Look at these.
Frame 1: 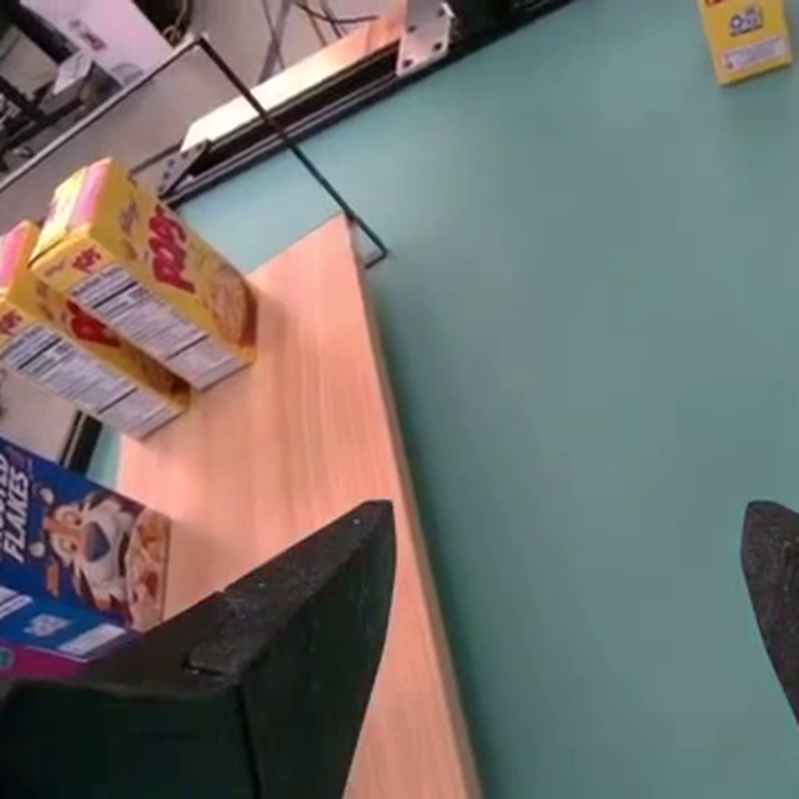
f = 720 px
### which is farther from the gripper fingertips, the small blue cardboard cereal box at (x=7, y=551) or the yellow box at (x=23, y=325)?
yellow box

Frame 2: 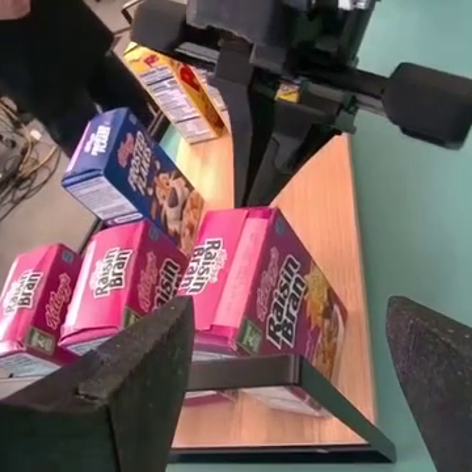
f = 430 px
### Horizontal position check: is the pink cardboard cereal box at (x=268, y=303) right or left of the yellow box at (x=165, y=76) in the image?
right

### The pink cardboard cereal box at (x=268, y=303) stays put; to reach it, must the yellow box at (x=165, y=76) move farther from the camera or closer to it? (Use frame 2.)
closer

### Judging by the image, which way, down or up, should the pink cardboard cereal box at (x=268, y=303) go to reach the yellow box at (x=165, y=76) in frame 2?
up

